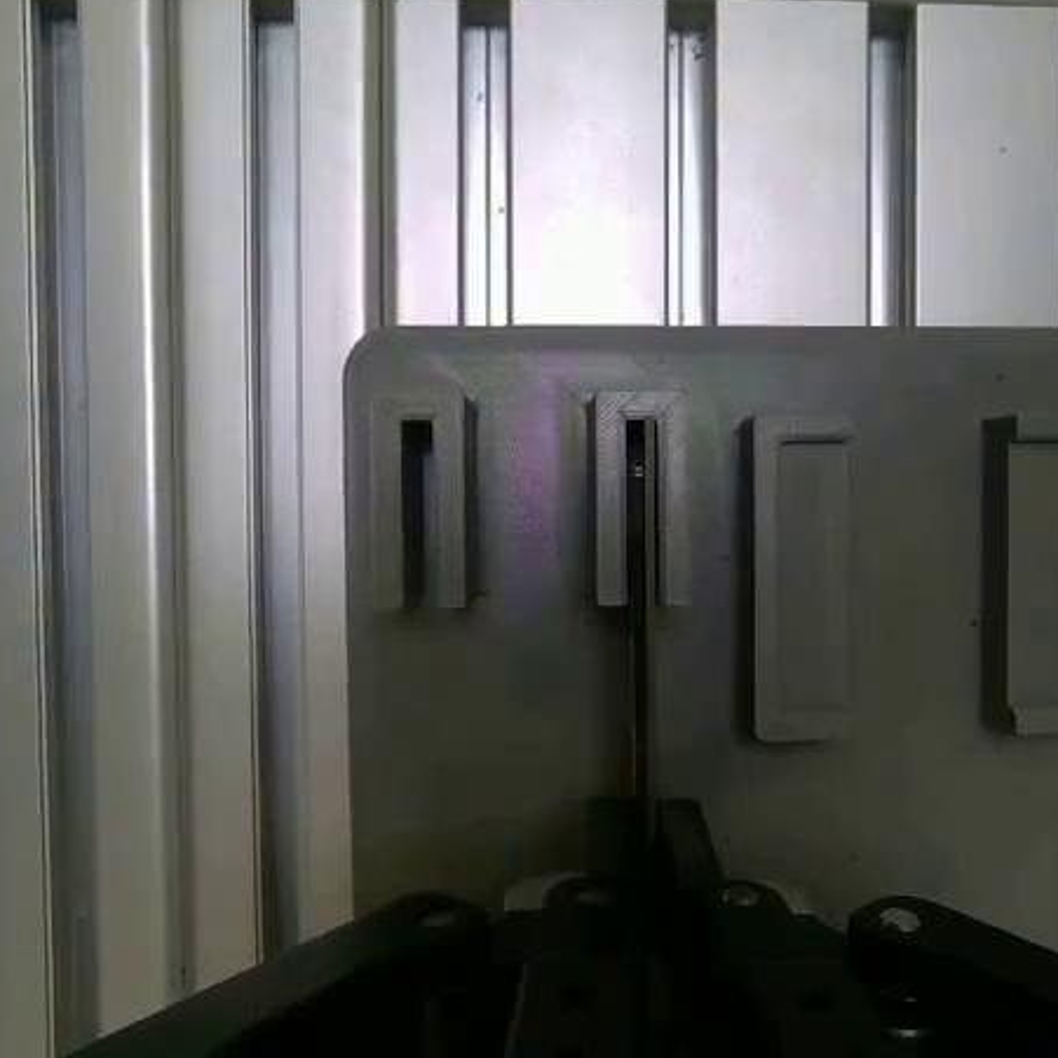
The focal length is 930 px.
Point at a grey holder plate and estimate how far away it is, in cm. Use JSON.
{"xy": [857, 695], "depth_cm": 17.4}
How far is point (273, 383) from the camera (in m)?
0.174
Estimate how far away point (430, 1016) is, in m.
0.097
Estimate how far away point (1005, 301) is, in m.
0.180
